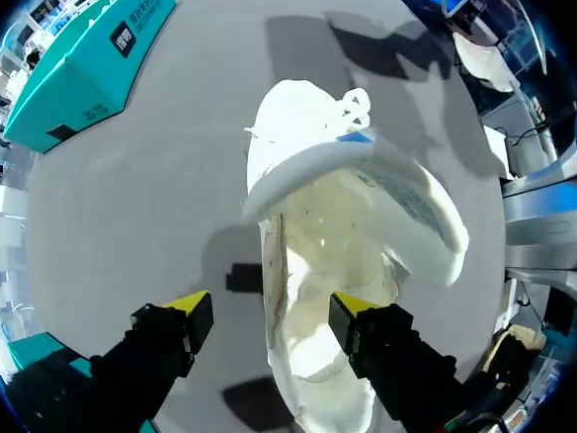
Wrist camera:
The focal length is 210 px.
**Question:** i need the depth for the surface at (127, 232)
Use centimeters.
**Answer:** 18.8

**Question:** What depth would a depth sensor at the camera report for the surface at (239, 309)? Use centimeters.
**Answer:** 18.6

**Question:** Distance of the surface at (418, 314) from the lens? Use centimeters.
**Answer:** 19.1

**Question:** Along the viewing direction, how far away is the surface at (162, 77)? Use centimeters.
**Answer:** 21.4

**Question:** So how far away from us is the surface at (234, 390) in this picture? Use centimeters.
**Answer:** 17.3

**Question:** Estimate depth: the surface at (181, 218). Use centimeters.
**Answer:** 19.4

**Question:** Work out how far the surface at (211, 112) is from the camera's viewpoint. Use centimeters.
**Answer:** 20.9

